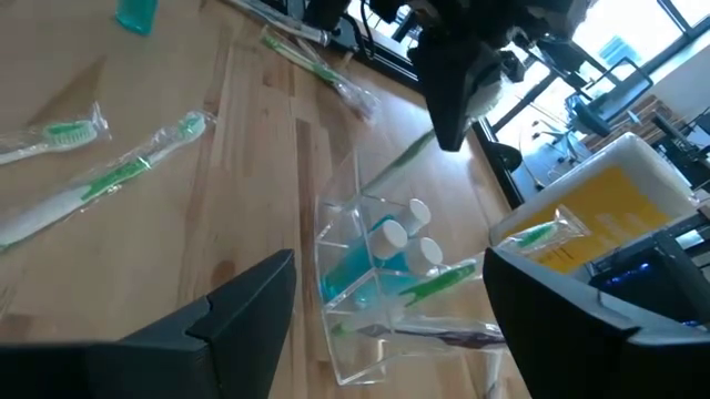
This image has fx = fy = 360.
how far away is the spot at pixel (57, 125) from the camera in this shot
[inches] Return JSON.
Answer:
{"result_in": 9.7}
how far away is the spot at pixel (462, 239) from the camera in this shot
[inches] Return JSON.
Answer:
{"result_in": 18.9}
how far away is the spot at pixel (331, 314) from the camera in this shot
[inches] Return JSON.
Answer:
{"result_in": 11.7}
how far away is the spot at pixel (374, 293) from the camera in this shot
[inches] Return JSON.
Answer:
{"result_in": 10.3}
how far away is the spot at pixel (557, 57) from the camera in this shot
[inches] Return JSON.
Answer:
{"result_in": 102.0}
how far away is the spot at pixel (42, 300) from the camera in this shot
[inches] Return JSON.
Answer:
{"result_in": 7.9}
